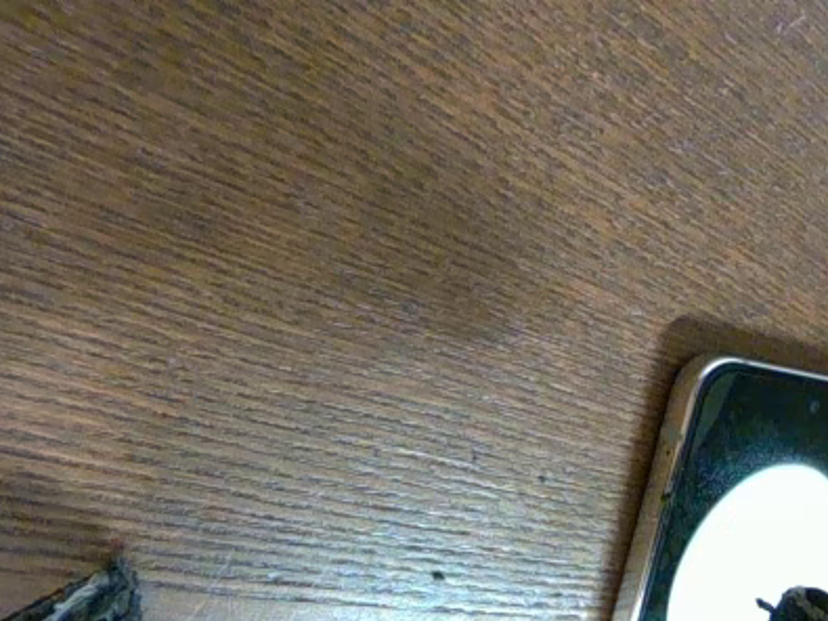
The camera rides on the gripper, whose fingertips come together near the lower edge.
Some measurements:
- Which way is the phone at (782, 437) from the fingertips, left or right, and how far?
A. 0.069 m to the right B. 0.069 m to the left
- A
- I need the approach-axis distance from the fingertips to the phone at (782, 437).
A. 0.014 m B. 0.029 m C. 0.056 m
- C
